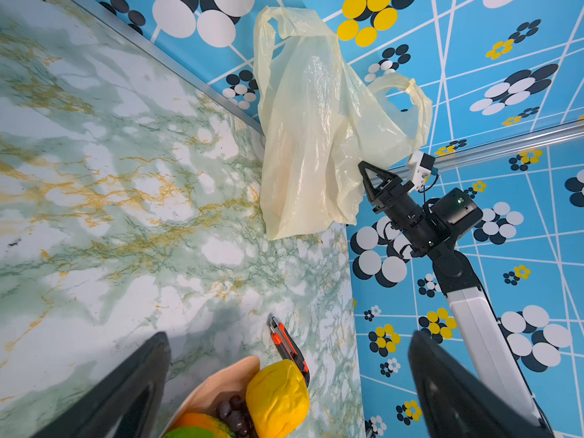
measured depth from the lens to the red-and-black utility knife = 480 millimetres
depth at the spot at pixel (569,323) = 599 millimetres
